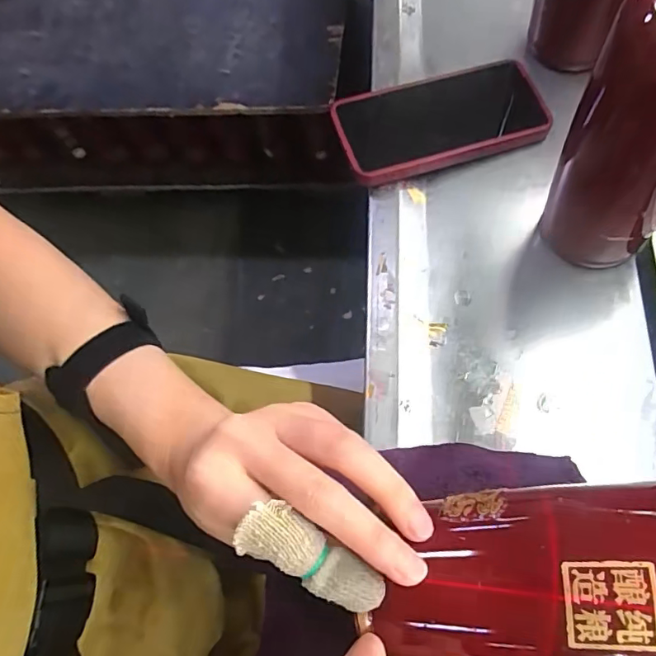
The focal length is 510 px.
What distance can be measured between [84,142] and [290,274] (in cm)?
52.6

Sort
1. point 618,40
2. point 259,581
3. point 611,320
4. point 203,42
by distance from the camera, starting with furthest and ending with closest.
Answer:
point 203,42
point 259,581
point 611,320
point 618,40

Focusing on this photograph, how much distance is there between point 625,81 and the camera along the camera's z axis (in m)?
0.284

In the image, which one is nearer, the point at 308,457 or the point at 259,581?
the point at 308,457

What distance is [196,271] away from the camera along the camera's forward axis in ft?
4.255

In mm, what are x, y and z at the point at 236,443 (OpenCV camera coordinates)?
(-38, 51, 219)

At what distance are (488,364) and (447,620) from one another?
0.188m

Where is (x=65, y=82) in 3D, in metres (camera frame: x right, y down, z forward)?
(-0.508, -0.473, 1.171)

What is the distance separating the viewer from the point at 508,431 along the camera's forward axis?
0.321 m

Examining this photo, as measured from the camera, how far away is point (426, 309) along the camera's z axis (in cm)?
36.9

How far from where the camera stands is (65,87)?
1.166m

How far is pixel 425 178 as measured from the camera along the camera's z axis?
0.420 metres

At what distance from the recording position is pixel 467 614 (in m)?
0.195

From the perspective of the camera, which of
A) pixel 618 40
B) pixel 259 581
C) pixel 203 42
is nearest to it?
pixel 618 40

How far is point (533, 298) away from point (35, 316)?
0.322 meters

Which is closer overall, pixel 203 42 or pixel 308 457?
pixel 308 457

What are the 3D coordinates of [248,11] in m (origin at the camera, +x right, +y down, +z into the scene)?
(-0.148, -0.633, 1.177)

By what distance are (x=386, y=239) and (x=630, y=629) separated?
303mm

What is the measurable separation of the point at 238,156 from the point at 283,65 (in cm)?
21.2

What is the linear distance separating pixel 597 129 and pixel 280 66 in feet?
2.950

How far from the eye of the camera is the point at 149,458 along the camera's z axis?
11.46 inches

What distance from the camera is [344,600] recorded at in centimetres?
19.5

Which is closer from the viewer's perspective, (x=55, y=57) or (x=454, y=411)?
(x=454, y=411)
